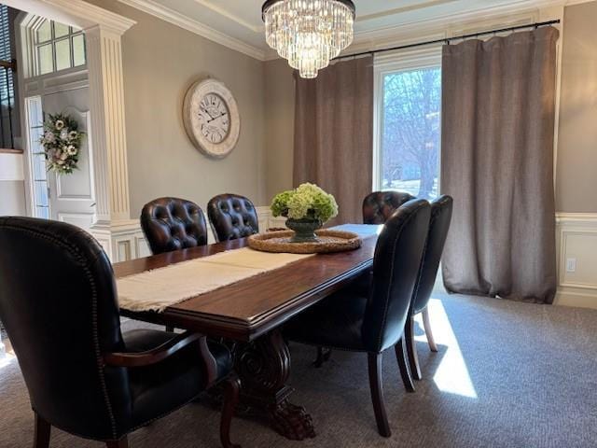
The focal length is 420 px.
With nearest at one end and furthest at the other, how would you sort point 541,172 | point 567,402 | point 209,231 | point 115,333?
point 115,333 < point 567,402 < point 541,172 < point 209,231

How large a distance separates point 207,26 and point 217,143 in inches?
41.6

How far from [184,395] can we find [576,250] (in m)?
3.43

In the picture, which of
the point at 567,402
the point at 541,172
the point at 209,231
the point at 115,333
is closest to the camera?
the point at 115,333

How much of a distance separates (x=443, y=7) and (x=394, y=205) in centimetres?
176

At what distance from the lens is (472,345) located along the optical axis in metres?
2.74

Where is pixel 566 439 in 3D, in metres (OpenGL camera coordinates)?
(1.10, -0.89, -1.75)

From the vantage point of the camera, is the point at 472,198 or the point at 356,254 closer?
the point at 356,254

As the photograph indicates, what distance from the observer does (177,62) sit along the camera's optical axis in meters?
3.72

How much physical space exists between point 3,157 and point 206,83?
93.9 inches

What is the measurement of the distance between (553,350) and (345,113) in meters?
2.70

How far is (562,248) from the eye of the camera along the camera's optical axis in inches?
140

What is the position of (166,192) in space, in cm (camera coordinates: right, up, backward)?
(-115, 27, -370)

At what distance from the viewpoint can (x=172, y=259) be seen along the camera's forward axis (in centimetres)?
213

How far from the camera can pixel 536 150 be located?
3.42 metres

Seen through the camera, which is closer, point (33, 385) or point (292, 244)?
point (33, 385)

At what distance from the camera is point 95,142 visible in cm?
319

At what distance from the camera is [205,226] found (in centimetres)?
277

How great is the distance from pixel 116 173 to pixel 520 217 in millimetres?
3262

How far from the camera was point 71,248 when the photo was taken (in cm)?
106

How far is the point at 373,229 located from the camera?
3164mm

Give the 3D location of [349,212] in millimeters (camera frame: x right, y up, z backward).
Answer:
(513, 118, -4281)

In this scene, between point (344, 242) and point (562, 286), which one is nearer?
point (344, 242)
